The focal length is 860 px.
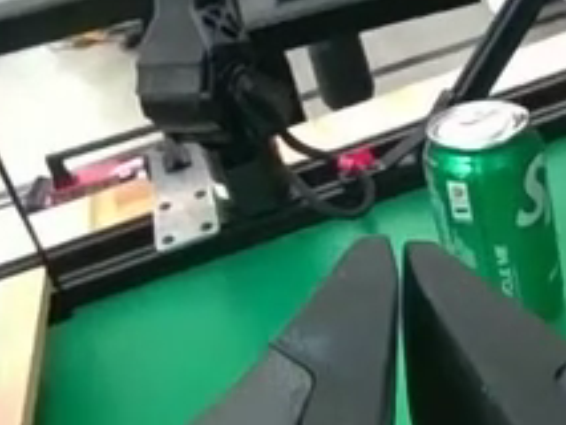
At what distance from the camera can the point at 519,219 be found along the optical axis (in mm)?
458

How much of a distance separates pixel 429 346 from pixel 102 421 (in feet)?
1.588

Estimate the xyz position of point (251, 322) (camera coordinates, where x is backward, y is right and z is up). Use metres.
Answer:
(-0.580, -0.020, -0.071)

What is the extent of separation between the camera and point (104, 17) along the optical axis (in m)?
0.963

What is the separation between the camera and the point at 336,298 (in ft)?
0.282

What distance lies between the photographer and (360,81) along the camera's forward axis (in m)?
2.140

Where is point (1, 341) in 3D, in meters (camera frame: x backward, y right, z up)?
(-0.567, -0.179, -0.081)

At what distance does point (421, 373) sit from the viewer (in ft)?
0.297

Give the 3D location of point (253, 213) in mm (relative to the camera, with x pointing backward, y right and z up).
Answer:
(-661, -21, 0)

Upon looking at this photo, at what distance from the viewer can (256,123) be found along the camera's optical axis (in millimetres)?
623

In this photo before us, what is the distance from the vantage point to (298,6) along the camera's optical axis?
91.1 cm

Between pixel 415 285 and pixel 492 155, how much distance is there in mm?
369

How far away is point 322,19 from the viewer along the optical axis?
2.998 feet

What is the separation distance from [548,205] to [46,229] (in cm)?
45.3

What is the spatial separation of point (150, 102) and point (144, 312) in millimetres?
149

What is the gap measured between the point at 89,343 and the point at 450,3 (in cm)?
54.8

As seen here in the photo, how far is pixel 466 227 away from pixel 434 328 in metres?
0.393

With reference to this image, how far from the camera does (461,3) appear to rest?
3.039 feet
